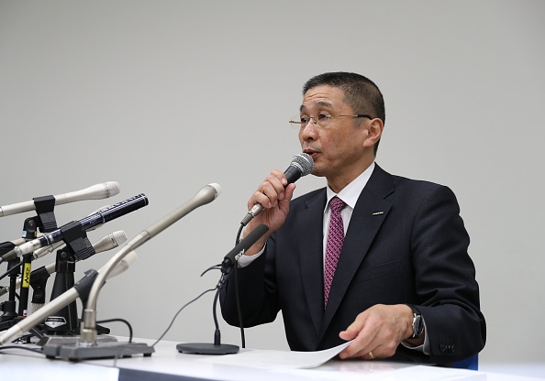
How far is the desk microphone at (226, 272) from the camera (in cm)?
134.9
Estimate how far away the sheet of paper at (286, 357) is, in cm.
125.1
